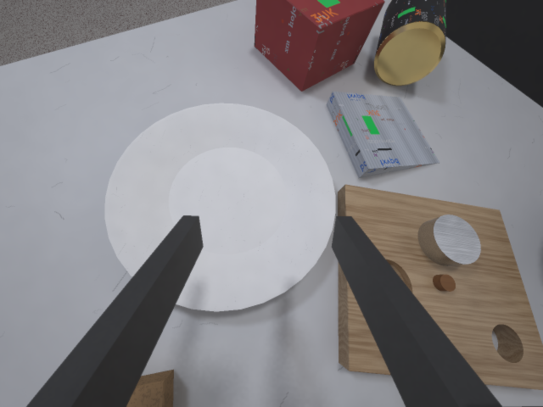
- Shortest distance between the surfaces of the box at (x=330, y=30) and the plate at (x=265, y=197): 72mm
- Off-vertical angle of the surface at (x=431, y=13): 89 deg
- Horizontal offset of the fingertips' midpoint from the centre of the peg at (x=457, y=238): 168mm
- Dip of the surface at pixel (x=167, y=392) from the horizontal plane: 89 deg
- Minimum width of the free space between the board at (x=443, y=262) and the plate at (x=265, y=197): 12mm
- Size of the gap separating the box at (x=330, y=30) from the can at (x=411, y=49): 17mm
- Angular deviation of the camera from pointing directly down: 23 deg
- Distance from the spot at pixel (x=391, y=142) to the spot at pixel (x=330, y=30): 134mm
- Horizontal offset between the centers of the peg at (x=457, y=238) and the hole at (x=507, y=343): 87mm
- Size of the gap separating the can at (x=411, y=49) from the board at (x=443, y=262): 171mm
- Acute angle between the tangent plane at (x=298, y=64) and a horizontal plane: 90 deg
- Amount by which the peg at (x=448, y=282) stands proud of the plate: 8mm
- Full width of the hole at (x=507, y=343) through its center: 27mm
